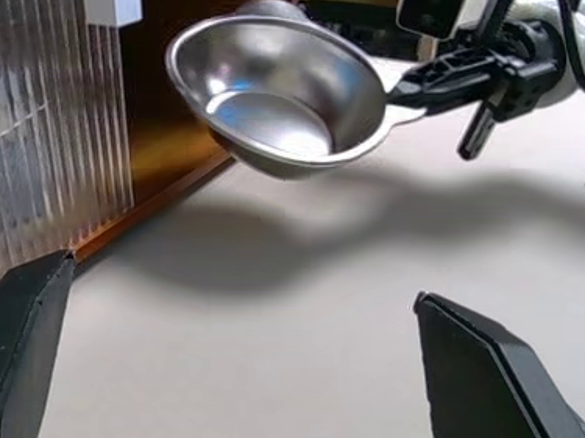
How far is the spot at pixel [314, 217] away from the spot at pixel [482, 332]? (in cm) 30.3
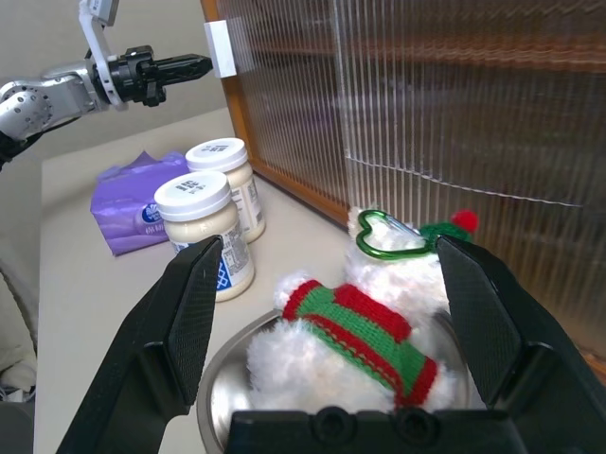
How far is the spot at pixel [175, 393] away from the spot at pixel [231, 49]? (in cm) 41.2
